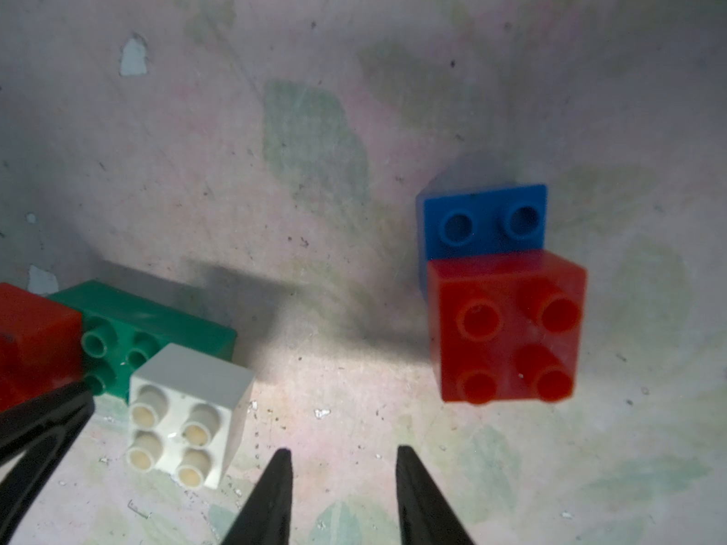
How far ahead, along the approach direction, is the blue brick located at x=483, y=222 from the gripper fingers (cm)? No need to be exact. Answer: 2 cm
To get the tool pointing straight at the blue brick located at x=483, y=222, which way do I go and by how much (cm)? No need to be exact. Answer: Right: 4 cm, then up: 6 cm
